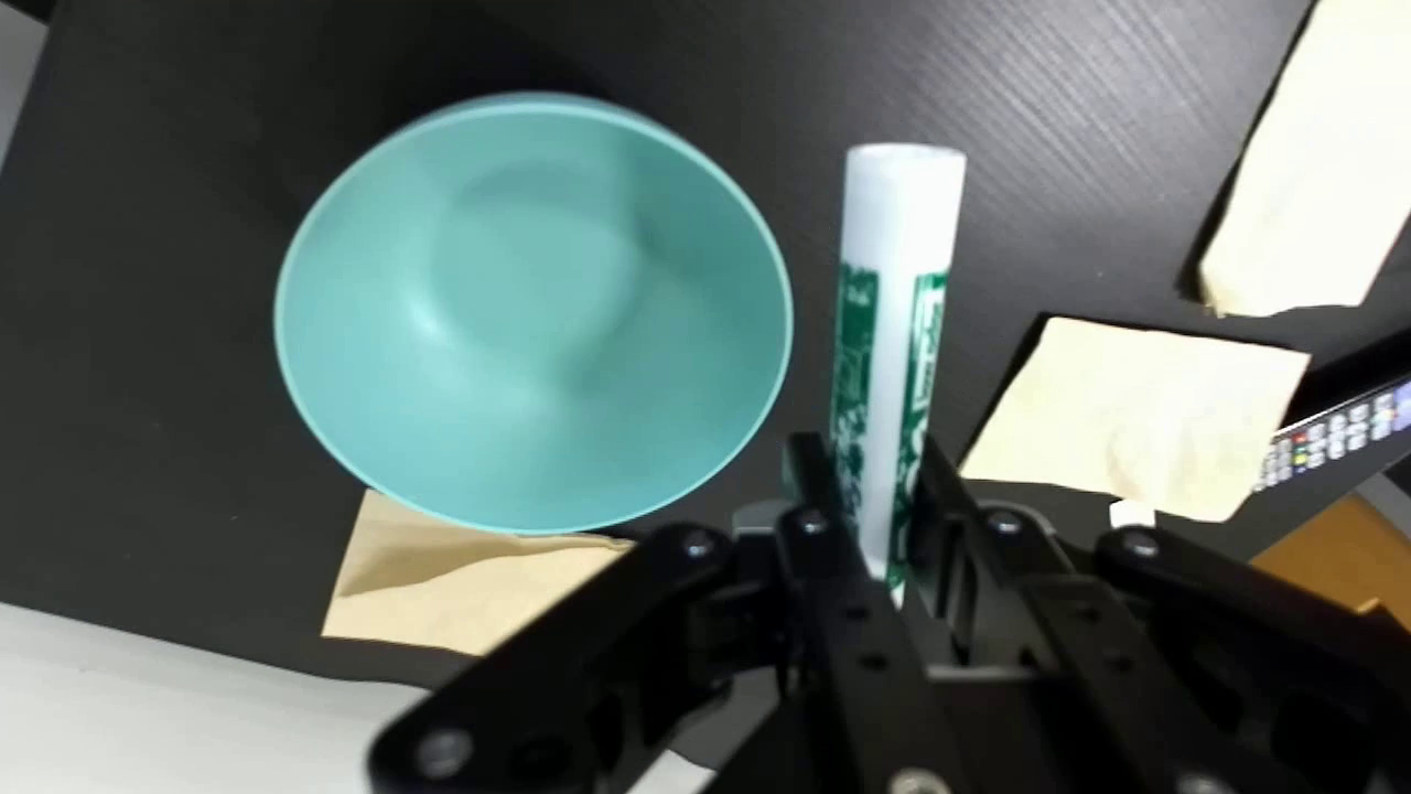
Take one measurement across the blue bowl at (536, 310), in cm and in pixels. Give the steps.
Physical span ~ 16.9 cm
Opposite edges: (315, 205), (757, 427)
Span in the image = sqrt((757 - 315)**2 + (427 - 205)**2) = 495 px
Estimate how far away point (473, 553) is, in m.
0.42
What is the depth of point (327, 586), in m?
0.42
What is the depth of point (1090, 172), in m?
0.35
